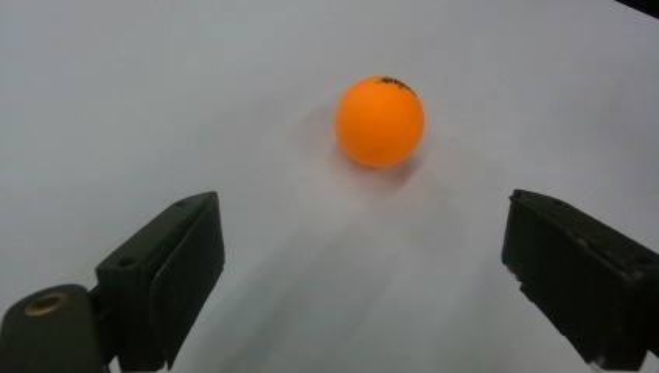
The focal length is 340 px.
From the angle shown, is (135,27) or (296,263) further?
(135,27)

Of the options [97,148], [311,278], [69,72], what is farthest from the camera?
[69,72]

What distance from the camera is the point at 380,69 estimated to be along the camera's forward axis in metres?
0.207

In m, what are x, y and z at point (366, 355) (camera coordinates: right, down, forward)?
(0.013, 0.059, 0.119)

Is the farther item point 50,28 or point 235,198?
point 50,28

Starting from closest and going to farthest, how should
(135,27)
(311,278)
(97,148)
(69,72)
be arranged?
1. (311,278)
2. (97,148)
3. (69,72)
4. (135,27)

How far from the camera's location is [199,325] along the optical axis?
11.7 centimetres

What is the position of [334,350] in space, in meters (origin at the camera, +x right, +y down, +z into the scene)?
(0.002, 0.058, 0.118)

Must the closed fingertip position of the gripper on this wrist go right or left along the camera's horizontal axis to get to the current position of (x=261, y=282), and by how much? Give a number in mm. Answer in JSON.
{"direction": "left", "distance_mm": 35}

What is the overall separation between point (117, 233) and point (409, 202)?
123mm

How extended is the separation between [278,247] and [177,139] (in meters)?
0.074

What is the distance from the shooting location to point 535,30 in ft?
0.841

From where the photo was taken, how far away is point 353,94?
141 millimetres

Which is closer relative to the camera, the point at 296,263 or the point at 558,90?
the point at 296,263

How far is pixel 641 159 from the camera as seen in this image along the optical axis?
19.1 centimetres

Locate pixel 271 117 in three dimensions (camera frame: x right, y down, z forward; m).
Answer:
(-0.030, -0.036, 0.175)

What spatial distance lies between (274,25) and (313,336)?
188mm

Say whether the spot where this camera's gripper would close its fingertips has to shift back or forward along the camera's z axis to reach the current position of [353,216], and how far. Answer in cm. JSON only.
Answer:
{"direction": "forward", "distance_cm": 3.5}

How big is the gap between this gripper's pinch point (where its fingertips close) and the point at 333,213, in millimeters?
36

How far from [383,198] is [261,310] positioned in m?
0.071

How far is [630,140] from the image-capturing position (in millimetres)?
199

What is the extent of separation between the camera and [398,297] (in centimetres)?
13.1

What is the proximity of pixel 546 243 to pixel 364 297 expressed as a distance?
75 millimetres

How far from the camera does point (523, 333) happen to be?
0.129 metres

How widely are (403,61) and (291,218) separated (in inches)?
5.22

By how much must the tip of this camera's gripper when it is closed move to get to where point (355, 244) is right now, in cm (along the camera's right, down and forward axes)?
(0.1, 1.7, 2.8)

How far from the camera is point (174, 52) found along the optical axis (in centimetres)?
19.2
